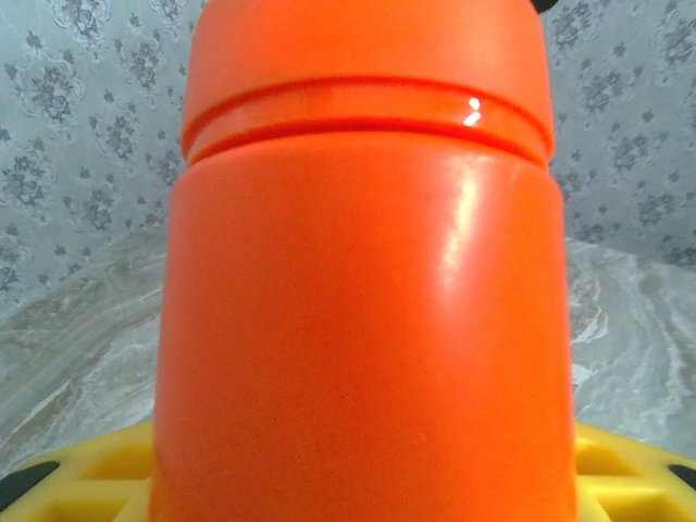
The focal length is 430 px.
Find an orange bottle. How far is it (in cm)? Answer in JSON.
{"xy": [365, 353], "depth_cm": 4.6}
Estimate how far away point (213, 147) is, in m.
0.056
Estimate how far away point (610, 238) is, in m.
0.601
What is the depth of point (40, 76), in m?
0.390
